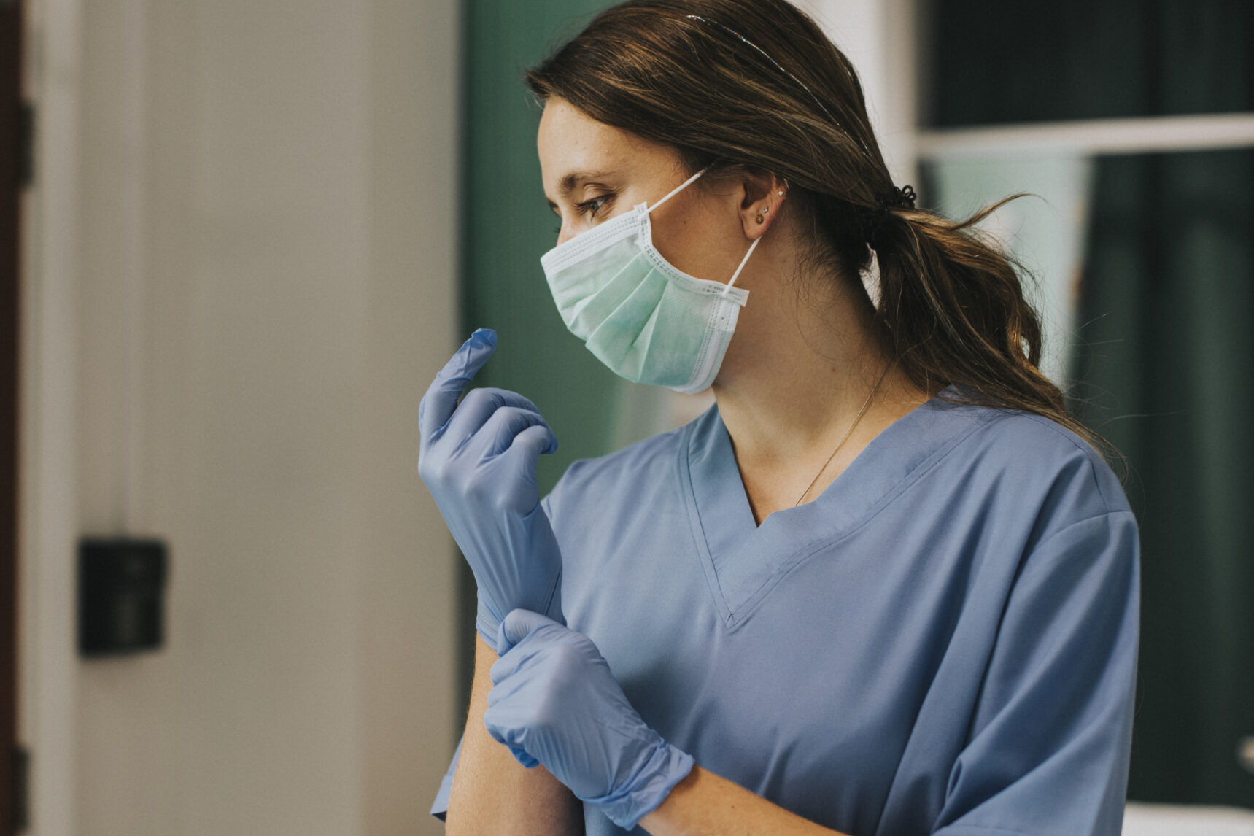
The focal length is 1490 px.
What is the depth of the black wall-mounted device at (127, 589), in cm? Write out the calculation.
Endpoints: (120, 537), (120, 654)
Actual span ≈ 18.4 cm
Apparent span = 654 - 537 = 117 px
Distance = focal length × actual span / apparent span = 1490 × 18.4 / 117 = 234.3 cm
